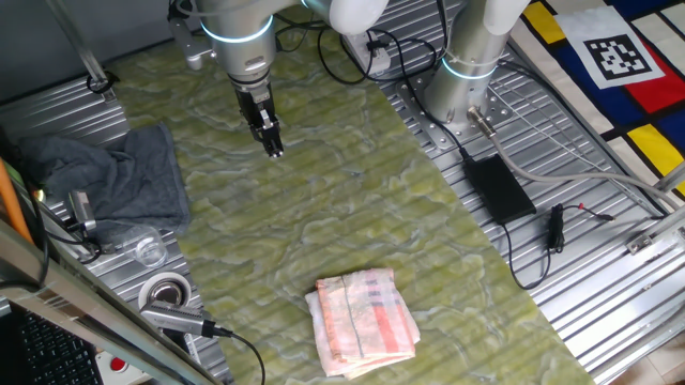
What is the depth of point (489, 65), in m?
1.05
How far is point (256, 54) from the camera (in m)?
0.71
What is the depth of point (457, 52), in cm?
104.1
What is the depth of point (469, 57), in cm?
103.0
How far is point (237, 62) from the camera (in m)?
0.72
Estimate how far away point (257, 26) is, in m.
0.67
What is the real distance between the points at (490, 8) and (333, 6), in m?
0.41
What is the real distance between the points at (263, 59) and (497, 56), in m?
0.55
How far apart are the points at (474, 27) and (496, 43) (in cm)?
6.2
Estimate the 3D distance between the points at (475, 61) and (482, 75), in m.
0.05
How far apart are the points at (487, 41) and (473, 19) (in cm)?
5.5
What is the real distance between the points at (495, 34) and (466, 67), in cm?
10.5
